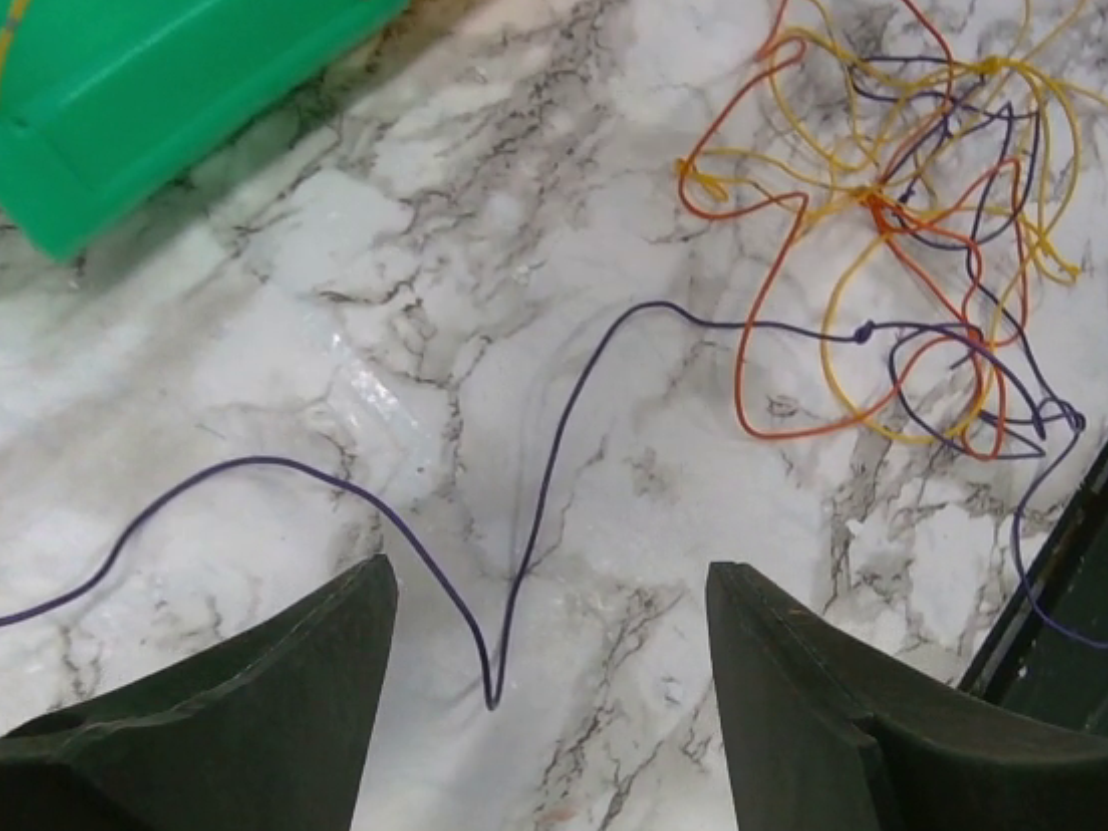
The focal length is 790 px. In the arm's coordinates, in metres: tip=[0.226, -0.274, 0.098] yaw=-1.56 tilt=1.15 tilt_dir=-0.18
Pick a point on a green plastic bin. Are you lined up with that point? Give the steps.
Green plastic bin: at (123, 89)
Spot straight below the gripper: (454, 613)
Error right in the image ≈ -0.089 m
Error up in the image ≈ 0.108 m
Image right, in the arm's axes = (cos(yaw), sin(yaw)) = (cos(-1.56), sin(-1.56)) = (0.011, -1.000)
Image up, in the arm's axes = (-sin(yaw), cos(yaw)) = (1.000, 0.011)
Move = error right · image right + error up · image up = -0.089 · (0.011, -1.000) + 0.108 · (1.000, 0.011) = (0.107, 0.090) m
Goal = tip + move = (0.226, -0.274) + (0.107, 0.090) = (0.333, -0.184) m
Length of the move = √(0.107² + 0.090²) = 0.140 m
Lined up (within 0.02 m)? 0.140 ≥ 0.02, so no
